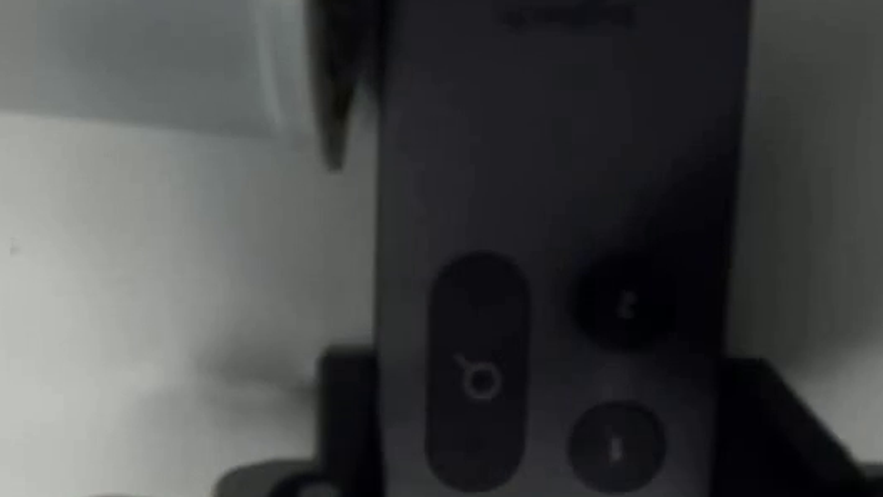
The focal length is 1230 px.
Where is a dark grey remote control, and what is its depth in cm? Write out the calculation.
Pixel: (567, 9)
Edges: (379, 297), (723, 316)
Size in the image = √((723 - 379)² + (316 - 297)²) = 345 px
Physical size ≈ 4.4 cm
Distance = focal length · physical size / size in the image = 1230 · 4.4 / 345 = 15.7 cm
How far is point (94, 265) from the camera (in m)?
0.169
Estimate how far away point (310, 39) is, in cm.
12.9
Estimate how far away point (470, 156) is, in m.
0.153
